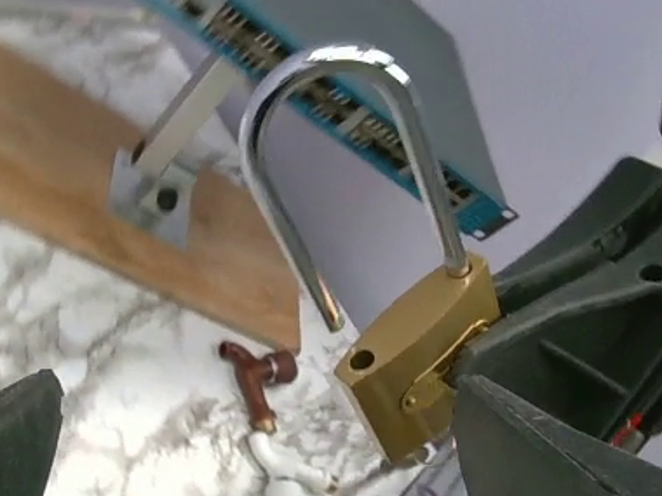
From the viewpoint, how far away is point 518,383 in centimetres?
22.2

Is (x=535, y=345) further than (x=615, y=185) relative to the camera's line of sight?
No

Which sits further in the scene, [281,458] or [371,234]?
[371,234]

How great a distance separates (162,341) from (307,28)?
1.094 feet

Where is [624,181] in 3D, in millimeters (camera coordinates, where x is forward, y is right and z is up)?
(266, 110, 24)

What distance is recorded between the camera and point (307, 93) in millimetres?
512

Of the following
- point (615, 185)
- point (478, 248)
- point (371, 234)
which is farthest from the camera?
point (371, 234)

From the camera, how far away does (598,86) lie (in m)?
0.764

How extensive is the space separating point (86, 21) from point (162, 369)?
1.607ft

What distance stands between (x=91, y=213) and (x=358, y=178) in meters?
0.371

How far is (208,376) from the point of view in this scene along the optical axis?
27.05 inches

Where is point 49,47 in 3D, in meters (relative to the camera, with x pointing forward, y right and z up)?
(0.796, -0.329, 0.234)

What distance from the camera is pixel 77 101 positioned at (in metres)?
0.757

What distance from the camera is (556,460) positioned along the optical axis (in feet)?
0.324

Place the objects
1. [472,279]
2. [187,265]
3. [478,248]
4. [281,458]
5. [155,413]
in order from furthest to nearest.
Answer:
[478,248], [187,265], [281,458], [155,413], [472,279]

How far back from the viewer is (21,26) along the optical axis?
0.782 meters

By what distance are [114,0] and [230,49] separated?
0.529m

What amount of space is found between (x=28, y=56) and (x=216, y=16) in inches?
15.64

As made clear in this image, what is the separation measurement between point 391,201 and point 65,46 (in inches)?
17.49

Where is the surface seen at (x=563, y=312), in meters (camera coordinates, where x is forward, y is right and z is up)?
(0.220, 0.073, -0.021)

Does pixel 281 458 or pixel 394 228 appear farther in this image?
pixel 394 228

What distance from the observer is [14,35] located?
764mm

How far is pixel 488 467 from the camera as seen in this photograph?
129 millimetres
